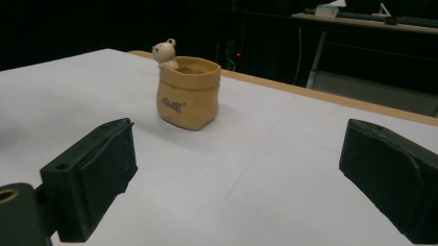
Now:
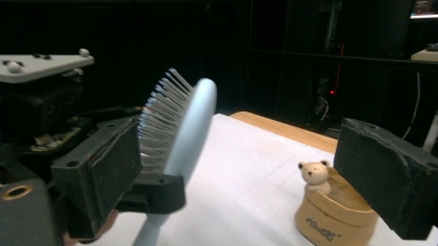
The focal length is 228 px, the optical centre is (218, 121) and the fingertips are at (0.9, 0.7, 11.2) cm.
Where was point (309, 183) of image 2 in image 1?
[159, 63]
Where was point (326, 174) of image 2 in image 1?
[172, 51]
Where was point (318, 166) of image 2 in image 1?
[164, 44]
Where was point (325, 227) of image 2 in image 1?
[174, 100]
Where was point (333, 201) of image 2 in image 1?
[175, 71]
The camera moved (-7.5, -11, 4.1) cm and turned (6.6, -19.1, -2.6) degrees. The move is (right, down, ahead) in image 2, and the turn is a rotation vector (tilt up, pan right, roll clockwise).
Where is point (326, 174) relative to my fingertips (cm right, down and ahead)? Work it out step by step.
In image 1: (172, 51)
Lens distortion: small
Without the rotation = (172, 51) rotated by (-6.6, 19.1, 2.6) degrees = (252, 79)
Parallax in y = 79 - 174 = -95 px
Pixels from centre = 79 - 121 = -42 px
Depth = (focal length * move down - pixels from centre * move ahead) / parallax = (228 * (-11) - (-42) * 4.1) / (-95) = (-2508 - (-172.2)) / (-95) = -2335.8 / (-95) = 24.6 cm
Right of the camera ≈ 11.8 cm
Down from the camera ≈ 5.8 cm
From the fingertips = (right, down, depth) - fingertips = (11.8, 5.8, 24.6) - (0.9, 0.7, 11.2) = (10.9, 5.1, 13.4) cm
Would closing now pinch that exact spot? no
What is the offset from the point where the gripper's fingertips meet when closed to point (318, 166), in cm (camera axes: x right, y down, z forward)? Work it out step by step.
In image 1: (164, 44)
Lens distortion: small
Without the rotation = (164, 44) rotated by (-6.6, 19.1, 2.6) degrees = (244, 73)
Parallax in y = 73 - 166 = -93 px
Pixels from centre = 73 - 121 = -48 px
Depth = (focal length * move down - pixels from centre * move ahead) / parallax = (228 * (-11) - (-48) * 4.1) / (-93) = (-2508 - (-196.8)) / (-93) = -2311.2 / (-93) = 24.9 cm
Right of the camera = (x - centre x) * depth / focal length = (318 - 218) * 24.9 / 228 = 10.9 cm
Down from the camera = (y - centre y) * depth / focal length = (166 - 121) * 24.9 / 228 = 4.9 cm
From the fingertips = (right, down, depth) - fingertips = (10.9, 4.9, 24.9) - (0.9, 0.7, 11.2) = (10.0, 4.2, 13.7) cm
Would closing now pinch that exact spot? no
